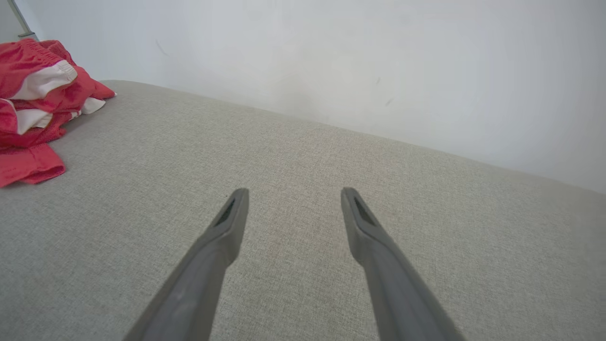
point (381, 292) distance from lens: 2.6 in
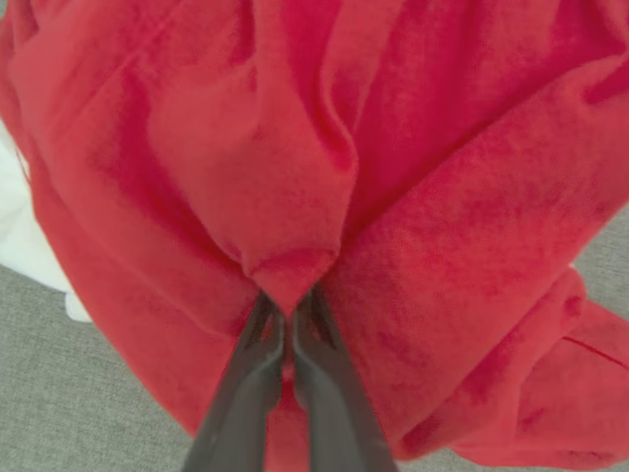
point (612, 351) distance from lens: 5.0 in
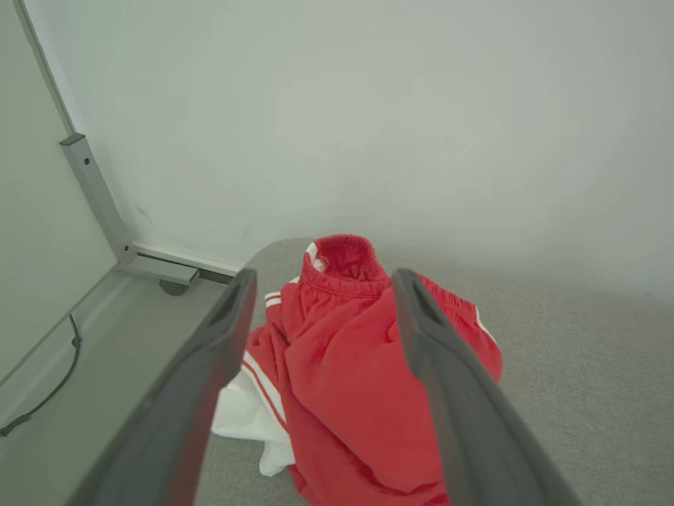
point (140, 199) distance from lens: 26.8 in
